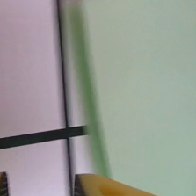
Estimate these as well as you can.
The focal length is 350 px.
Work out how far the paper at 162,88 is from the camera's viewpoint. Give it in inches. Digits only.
6.8
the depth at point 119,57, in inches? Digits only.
6.1
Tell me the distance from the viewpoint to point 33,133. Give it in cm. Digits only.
13.1
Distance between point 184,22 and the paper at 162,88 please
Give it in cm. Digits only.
3.7
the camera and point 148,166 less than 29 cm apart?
Yes.
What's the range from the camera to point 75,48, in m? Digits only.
0.142
